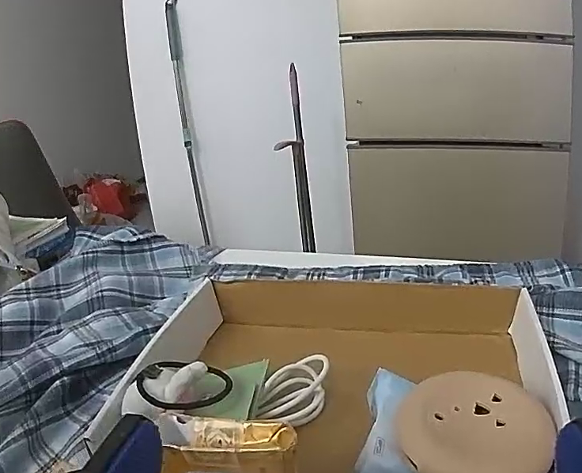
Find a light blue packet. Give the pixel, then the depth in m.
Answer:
(381, 442), 0.208 m

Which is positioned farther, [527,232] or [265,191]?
[265,191]

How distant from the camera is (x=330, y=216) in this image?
1743 mm

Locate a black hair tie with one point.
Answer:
(185, 387)

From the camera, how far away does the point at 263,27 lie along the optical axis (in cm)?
155.7

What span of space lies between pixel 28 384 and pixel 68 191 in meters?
2.954

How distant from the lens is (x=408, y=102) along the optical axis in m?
1.037

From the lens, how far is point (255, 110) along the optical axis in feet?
5.512

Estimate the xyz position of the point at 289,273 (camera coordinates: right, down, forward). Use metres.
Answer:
(-0.001, 0.035, 0.459)

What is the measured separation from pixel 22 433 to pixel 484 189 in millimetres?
1027

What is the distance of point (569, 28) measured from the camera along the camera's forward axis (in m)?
0.860

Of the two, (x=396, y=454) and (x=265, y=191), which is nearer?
(x=396, y=454)

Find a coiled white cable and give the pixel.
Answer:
(298, 391)

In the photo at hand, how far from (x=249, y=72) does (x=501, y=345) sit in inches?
59.02

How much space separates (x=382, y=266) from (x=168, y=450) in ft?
1.054

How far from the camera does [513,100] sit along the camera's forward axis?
3.146ft

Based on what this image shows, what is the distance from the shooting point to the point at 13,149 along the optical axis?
0.982m

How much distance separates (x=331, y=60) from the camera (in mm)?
1538

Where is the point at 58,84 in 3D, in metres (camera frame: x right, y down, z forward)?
(-1.537, -1.011, 2.826)

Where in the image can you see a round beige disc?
[476, 438]

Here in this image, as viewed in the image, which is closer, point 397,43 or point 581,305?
point 581,305
